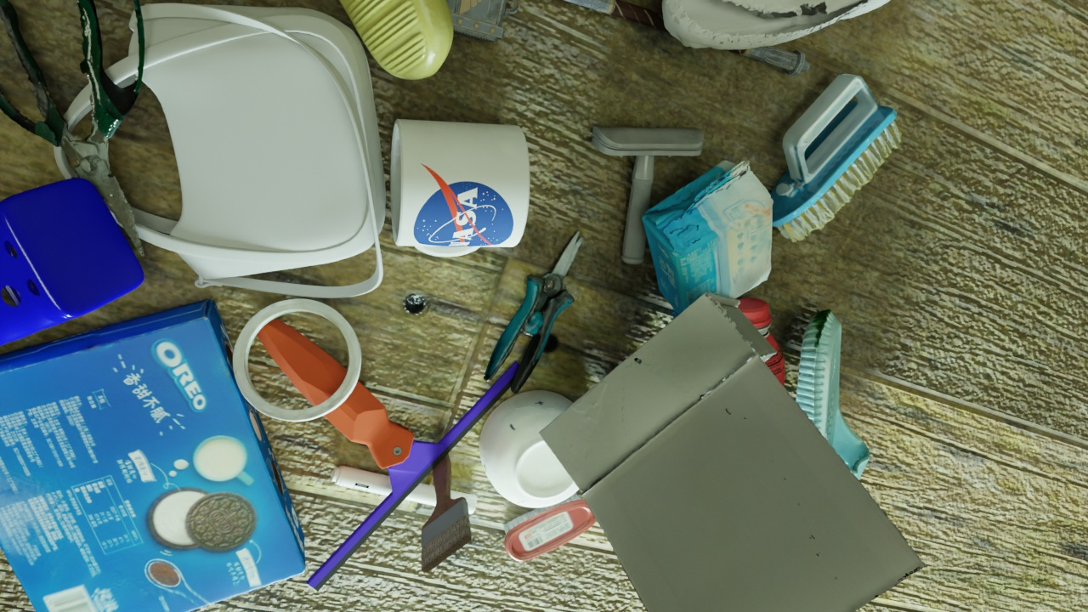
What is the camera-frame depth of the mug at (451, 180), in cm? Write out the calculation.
Opposite edges: (390, 188), (530, 188)
Real span across the view ~ 10.6 cm
Span in pixels = 530 - 390 = 140 px
Focal length ~ 780 px
Distance from the camera = focal length * real span / span in pixels = 780 * 10.6 / 140 = 59.1 cm
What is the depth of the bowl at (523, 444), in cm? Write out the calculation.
Opposite edges: (528, 390), (528, 508)
Real span across the view ~ 10.5 cm
Span in pixels = 508 - 390 = 118 px
Distance from the camera = focal length * real span / span in pixels = 780 * 10.5 / 118 = 69.4 cm
